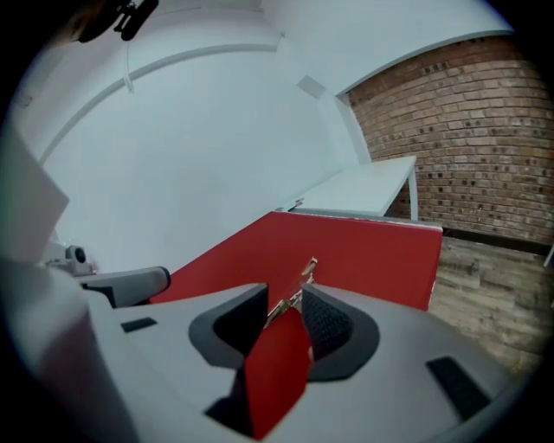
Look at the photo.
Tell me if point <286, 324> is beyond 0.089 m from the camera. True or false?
true
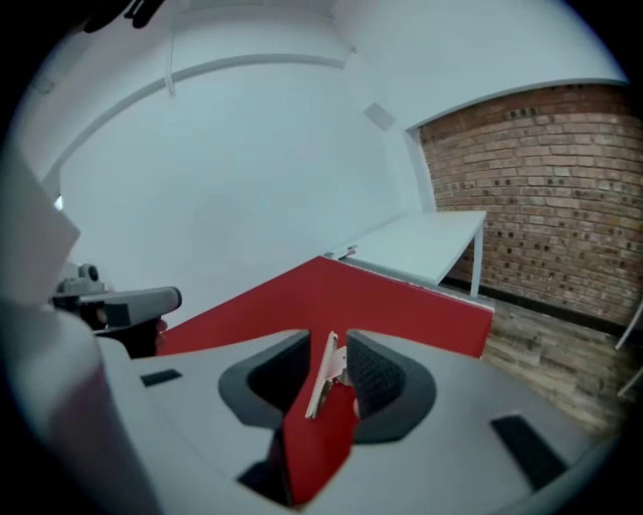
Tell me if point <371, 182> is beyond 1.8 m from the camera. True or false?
false
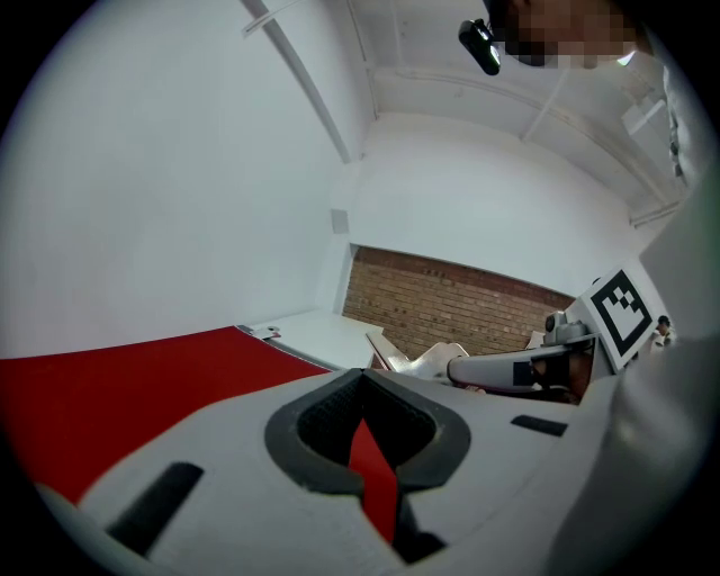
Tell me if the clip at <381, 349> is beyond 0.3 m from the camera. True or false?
false
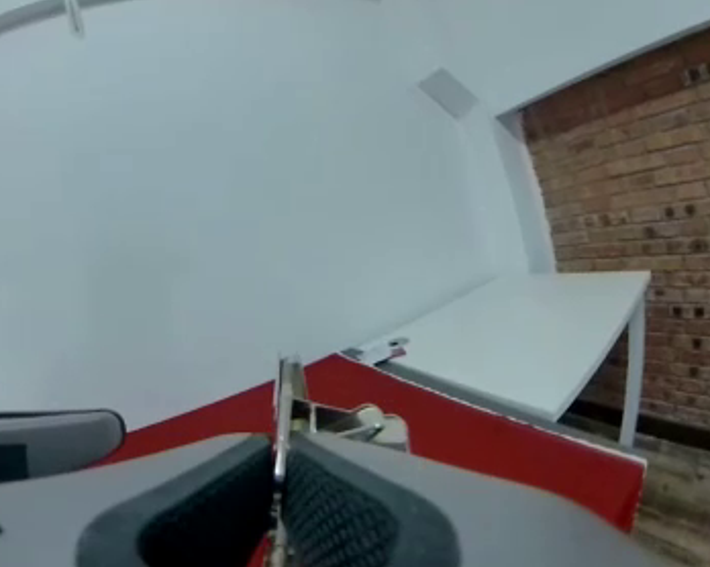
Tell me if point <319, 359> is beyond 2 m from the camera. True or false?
false
